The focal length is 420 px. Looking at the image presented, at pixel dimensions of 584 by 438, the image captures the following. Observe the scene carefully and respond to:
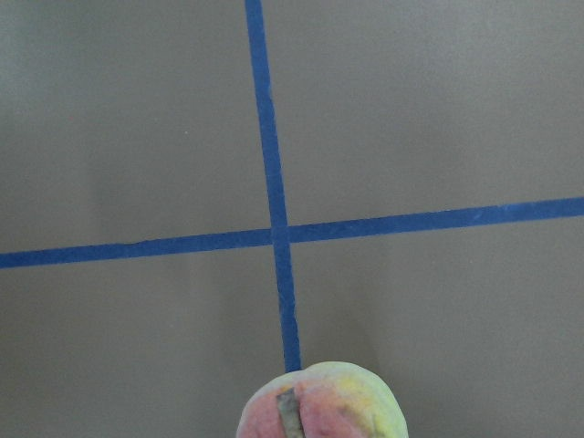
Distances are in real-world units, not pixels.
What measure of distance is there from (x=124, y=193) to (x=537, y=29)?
25.4cm

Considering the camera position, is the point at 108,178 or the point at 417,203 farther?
the point at 108,178

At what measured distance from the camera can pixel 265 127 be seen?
248 mm

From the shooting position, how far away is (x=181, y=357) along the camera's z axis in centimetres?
25.7

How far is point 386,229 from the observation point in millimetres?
236

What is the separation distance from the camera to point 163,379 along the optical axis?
0.259 meters

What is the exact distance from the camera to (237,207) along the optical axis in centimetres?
25.1

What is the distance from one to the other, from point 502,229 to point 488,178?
0.093 ft

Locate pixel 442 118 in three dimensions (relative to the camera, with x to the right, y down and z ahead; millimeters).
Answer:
(82, -55, 231)

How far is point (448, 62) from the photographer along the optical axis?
23.1cm

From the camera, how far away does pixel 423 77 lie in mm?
233

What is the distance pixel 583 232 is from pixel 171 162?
233 mm

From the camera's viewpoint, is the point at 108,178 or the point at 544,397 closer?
the point at 544,397

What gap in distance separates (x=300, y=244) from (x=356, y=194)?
0.043m

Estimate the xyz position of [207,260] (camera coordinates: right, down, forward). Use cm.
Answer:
(-5.1, 2.6, 25.4)

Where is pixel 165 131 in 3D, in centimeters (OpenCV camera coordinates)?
(-7.8, -5.3, 25.9)

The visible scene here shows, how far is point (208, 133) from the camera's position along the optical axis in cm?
25.4

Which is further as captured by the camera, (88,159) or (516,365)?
(88,159)

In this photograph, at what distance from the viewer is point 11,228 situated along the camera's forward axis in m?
0.278

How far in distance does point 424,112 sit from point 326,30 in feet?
0.242

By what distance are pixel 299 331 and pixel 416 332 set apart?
0.065 meters
